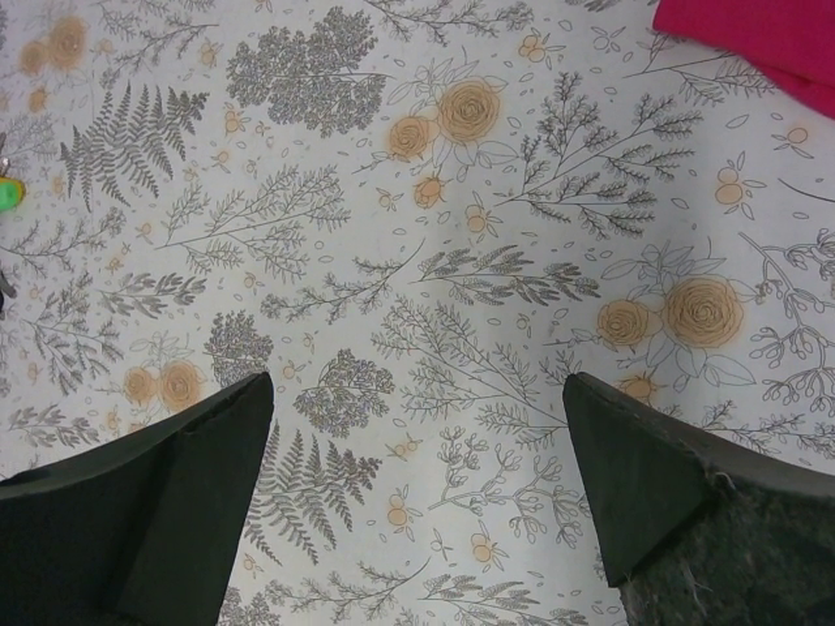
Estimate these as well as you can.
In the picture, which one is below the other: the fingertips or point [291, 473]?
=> In the picture, point [291, 473] is below the fingertips.
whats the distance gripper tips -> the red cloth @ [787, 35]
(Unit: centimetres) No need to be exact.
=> Around 27 cm, I'd say.
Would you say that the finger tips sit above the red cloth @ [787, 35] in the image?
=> No.
